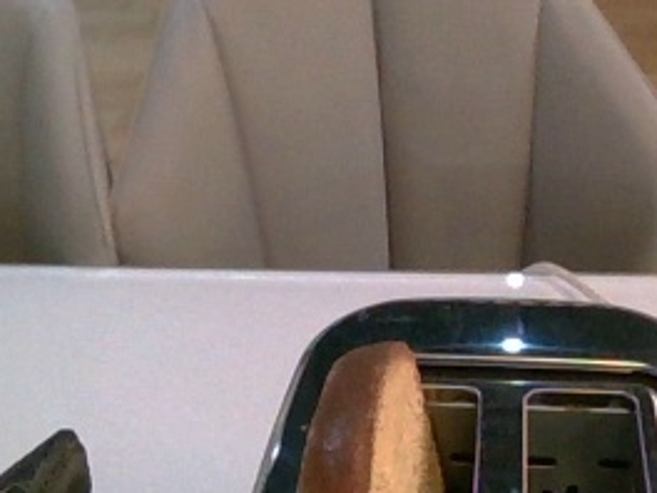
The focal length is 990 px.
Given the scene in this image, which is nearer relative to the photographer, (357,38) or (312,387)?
(312,387)

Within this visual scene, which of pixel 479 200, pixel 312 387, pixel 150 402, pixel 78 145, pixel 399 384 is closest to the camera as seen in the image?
pixel 399 384

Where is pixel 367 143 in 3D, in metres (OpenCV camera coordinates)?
(0.037, -0.095, 0.916)

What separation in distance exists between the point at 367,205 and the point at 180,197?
0.607 feet

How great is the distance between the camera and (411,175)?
0.927 meters

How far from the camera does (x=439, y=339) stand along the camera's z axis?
1.179ft

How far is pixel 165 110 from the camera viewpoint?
0.839 metres

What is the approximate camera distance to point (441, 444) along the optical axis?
0.353 meters

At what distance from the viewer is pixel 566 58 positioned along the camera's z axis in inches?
34.28

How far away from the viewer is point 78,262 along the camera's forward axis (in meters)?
0.813

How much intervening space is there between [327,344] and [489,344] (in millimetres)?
60

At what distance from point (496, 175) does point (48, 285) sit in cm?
41.0

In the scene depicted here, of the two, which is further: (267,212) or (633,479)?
(267,212)

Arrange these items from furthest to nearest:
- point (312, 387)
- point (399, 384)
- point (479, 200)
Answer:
1. point (479, 200)
2. point (312, 387)
3. point (399, 384)

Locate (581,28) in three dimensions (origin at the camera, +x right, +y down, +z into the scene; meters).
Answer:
(0.225, -0.194, 0.866)

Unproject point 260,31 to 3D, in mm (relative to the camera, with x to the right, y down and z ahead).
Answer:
(-58, -187, 871)

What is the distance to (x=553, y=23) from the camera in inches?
34.39

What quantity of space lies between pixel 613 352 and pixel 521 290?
1.263 feet

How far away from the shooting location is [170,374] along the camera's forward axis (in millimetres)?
669

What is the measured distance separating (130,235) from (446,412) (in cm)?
51.5

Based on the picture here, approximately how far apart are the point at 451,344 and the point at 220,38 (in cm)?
56.9

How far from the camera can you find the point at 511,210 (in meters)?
0.932

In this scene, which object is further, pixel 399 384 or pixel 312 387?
pixel 312 387
